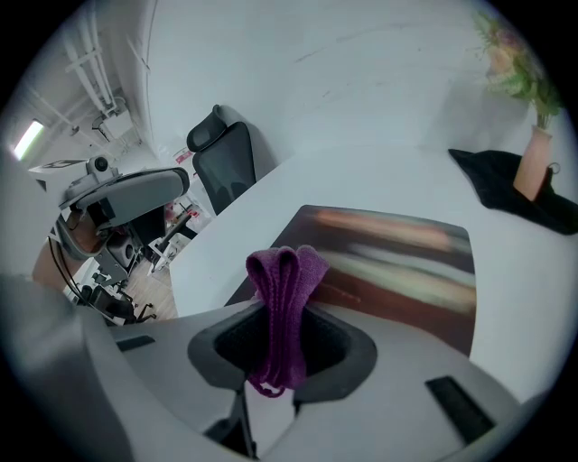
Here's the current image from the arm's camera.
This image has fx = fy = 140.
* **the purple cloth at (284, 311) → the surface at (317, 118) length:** 52.2 cm
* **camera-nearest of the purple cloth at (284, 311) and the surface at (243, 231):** The purple cloth at (284, 311)
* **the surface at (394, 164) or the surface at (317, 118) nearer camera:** The surface at (394, 164)
